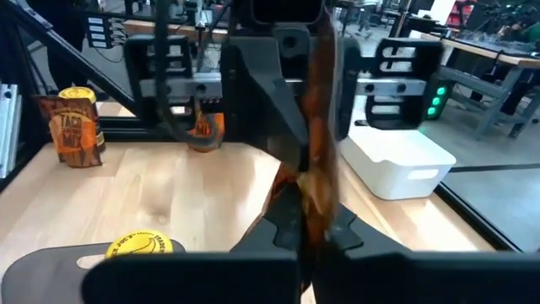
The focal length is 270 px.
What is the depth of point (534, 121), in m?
3.718
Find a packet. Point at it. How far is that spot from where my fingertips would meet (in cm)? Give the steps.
Where the fingertips would meet: at (295, 197), depth: about 10.9 cm
Packet: at (68, 114), depth: about 41.6 cm
Forward = object depth - fingertip depth = 41.6 - 10.9 = 30.7 cm
Right of the fingertips: about -31.8 cm
Down from the fingertips: about -7.5 cm
Straight-line distance = sqrt(forward^2 + right^2 + down^2) = sqrt(30.7^2 + (-31.8)^2 + (-7.5)^2) = 44.8 cm
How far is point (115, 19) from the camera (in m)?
1.758
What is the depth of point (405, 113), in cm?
18.5
